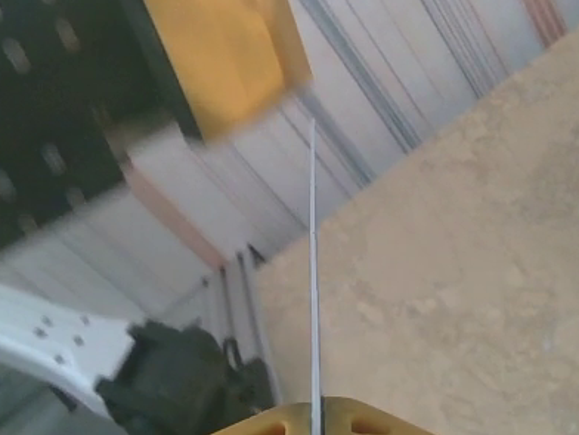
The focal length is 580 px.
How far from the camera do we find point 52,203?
180 millimetres

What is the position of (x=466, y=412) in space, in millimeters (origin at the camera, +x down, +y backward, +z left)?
(137, -404, -125)

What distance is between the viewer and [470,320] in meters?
0.459

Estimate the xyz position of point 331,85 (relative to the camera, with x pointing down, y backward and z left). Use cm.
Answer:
(-16.0, -70.4, -5.2)

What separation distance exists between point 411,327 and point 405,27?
0.376 meters

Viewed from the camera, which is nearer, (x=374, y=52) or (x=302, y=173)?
(x=374, y=52)

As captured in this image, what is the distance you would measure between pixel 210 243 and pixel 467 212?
0.356 meters

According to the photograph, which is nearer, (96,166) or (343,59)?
(96,166)

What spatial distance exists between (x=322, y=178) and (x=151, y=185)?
216 mm

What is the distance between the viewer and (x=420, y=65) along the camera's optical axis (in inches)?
28.04

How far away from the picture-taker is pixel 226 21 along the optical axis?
0.484 feet

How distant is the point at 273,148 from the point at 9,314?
0.380 metres

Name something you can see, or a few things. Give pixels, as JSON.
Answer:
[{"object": "card", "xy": [316, 400]}]

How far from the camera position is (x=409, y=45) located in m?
0.698

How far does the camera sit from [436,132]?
753mm

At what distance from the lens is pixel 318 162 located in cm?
74.6

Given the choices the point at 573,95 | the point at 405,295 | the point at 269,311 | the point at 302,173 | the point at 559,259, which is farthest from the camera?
the point at 302,173

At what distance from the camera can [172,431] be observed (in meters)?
0.418
